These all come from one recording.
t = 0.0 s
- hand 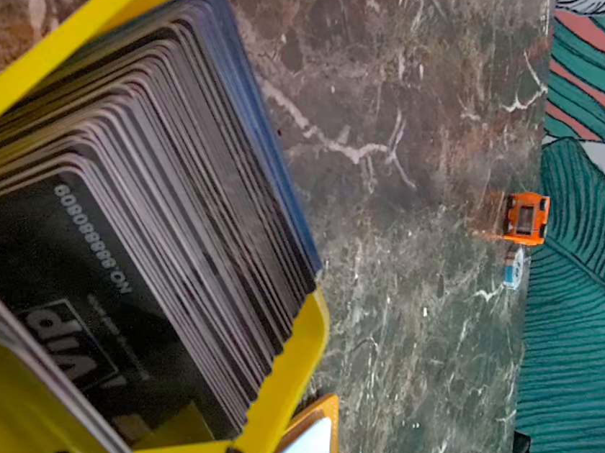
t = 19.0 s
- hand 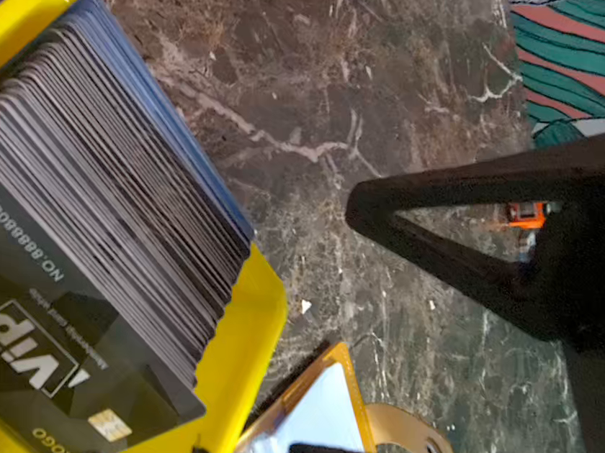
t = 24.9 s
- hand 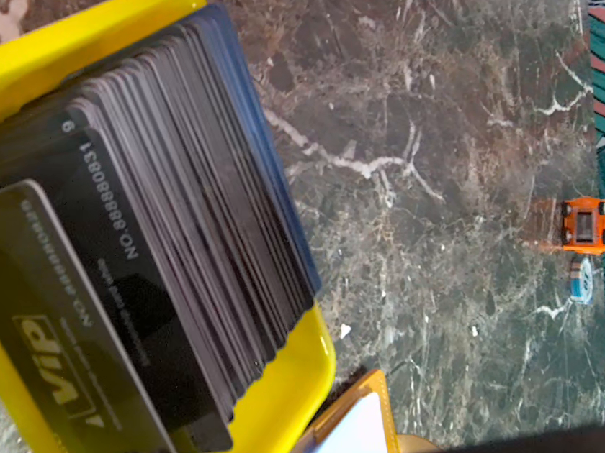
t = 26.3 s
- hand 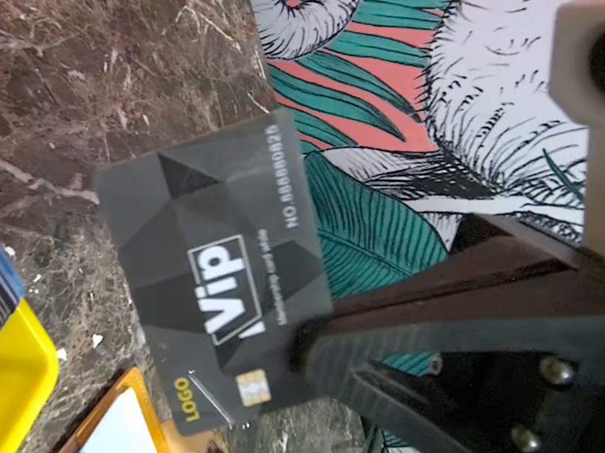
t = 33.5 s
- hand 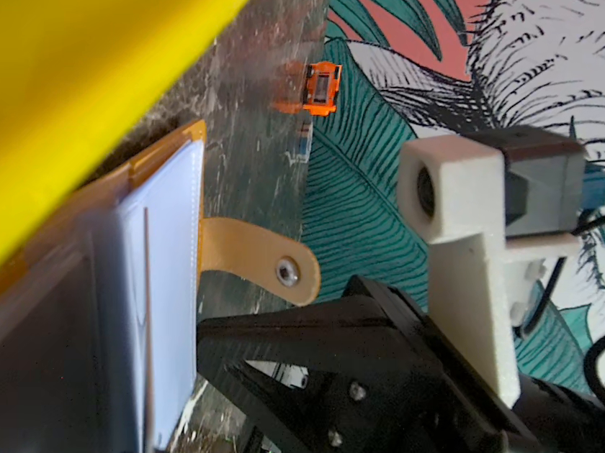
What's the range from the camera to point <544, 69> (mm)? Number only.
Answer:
664
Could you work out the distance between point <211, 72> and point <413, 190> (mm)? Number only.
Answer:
87
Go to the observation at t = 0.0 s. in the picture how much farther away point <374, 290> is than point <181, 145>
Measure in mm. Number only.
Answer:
216
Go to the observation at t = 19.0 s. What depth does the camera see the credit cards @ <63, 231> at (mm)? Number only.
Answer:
104
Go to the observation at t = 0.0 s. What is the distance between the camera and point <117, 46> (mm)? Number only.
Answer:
94
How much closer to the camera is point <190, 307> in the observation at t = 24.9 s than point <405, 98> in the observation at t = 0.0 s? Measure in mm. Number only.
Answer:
209
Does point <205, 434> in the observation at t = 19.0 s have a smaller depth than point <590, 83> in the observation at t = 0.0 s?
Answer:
yes
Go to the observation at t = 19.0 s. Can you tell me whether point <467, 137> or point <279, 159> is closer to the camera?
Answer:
point <279, 159>
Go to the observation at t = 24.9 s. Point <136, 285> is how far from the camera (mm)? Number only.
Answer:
109
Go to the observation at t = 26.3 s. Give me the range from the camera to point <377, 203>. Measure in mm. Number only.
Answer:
753
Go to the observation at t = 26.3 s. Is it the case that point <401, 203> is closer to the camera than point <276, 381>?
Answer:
no
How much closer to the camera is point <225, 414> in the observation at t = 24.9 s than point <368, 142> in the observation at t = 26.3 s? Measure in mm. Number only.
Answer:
622
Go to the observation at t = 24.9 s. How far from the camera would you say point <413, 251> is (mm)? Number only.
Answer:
315
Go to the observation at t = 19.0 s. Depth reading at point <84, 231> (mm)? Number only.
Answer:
108
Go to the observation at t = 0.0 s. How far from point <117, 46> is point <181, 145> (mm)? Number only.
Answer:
24
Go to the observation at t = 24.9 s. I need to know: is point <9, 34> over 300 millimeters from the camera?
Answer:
no
